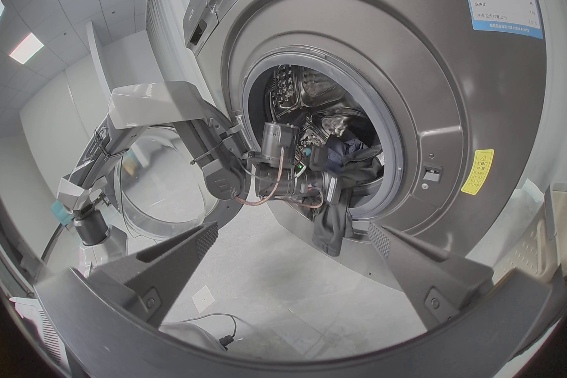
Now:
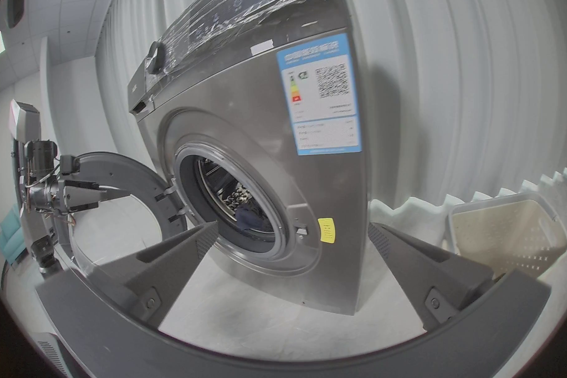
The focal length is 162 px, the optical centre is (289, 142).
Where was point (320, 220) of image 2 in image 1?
[476, 154]
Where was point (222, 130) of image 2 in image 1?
[330, 10]
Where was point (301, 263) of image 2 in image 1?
[402, 226]
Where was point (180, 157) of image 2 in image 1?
[251, 79]
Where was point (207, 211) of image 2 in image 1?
hidden
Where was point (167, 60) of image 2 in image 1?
out of view
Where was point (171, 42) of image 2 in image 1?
out of view
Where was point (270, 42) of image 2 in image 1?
out of view
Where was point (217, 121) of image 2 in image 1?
out of view
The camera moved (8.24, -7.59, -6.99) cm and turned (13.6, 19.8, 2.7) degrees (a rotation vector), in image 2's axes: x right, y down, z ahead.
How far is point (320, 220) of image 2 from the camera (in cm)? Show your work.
In image 1: (476, 154)
Lens distortion: too large to triangulate
Depth ≈ 20.7 cm
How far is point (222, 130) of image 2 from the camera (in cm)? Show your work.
In image 1: (330, 10)
Lens distortion: too large to triangulate
Depth ≈ 22.5 cm
